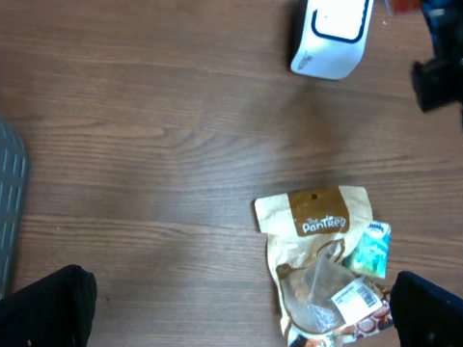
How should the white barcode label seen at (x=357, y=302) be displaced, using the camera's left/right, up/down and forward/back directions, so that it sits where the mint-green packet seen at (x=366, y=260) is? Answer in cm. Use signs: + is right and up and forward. [3, 4, 5]
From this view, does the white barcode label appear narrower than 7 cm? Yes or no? yes
